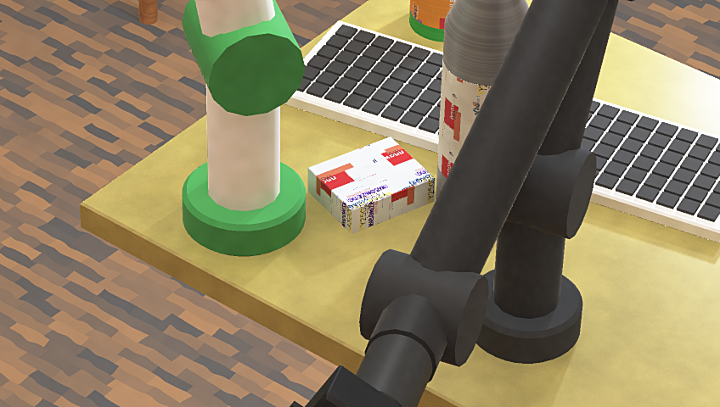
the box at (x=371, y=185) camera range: 2.24 m
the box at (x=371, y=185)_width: 0.09 m
